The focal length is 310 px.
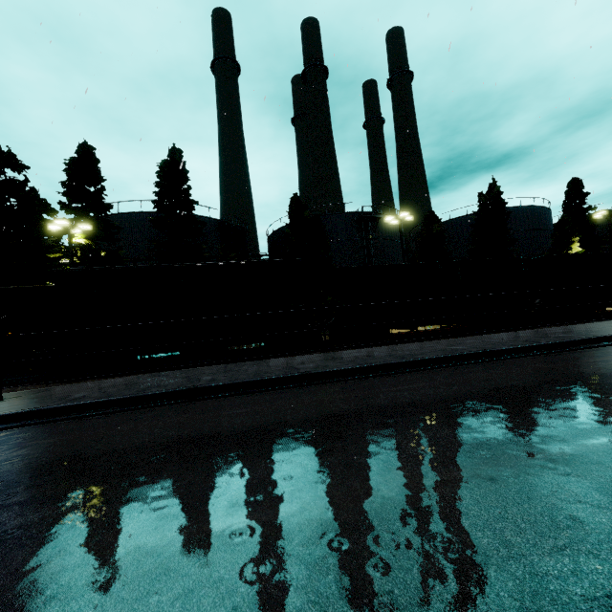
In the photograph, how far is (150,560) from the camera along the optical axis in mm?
2277

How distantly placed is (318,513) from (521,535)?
1.52 m

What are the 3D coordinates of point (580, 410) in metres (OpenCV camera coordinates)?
(4.07, 1.55, 4.53)

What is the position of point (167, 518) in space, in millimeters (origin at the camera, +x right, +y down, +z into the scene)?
(-1259, 1938, 2787)

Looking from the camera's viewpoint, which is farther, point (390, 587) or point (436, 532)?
point (436, 532)

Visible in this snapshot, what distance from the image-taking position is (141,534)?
102 inches

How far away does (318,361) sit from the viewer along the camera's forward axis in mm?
11078

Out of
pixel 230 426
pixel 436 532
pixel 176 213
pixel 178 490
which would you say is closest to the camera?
pixel 436 532

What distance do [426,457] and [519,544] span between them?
4.61ft

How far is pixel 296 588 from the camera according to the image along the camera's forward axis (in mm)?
1919

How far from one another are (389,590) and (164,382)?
9380mm

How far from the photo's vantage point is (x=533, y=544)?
6.87ft

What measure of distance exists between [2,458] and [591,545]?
7.41m

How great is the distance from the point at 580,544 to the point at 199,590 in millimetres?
2547

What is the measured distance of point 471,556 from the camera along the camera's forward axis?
2.04m

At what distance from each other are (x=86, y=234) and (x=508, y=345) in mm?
25517

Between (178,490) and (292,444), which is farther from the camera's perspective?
(292,444)

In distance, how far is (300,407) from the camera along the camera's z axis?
6121mm

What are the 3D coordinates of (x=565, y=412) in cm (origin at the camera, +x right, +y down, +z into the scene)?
(383, 157, 451)

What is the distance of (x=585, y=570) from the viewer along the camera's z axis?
6.09ft

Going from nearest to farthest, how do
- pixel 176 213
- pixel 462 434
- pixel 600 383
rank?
pixel 462 434, pixel 600 383, pixel 176 213

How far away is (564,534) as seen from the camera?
7.09ft

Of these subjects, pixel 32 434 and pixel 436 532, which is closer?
pixel 436 532
